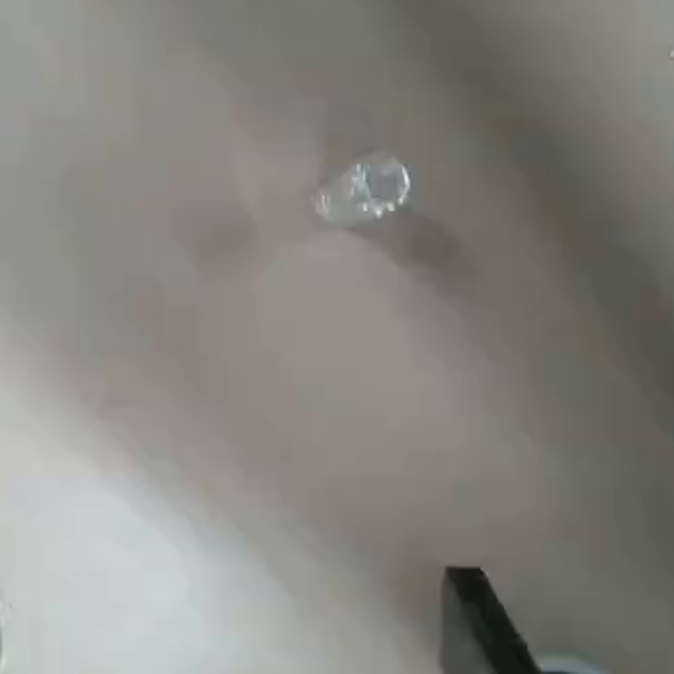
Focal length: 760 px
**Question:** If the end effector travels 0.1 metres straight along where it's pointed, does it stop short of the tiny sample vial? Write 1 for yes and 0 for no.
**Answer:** 1

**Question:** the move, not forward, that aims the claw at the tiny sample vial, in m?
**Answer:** Just 0.056 metres right and 0.093 metres up.

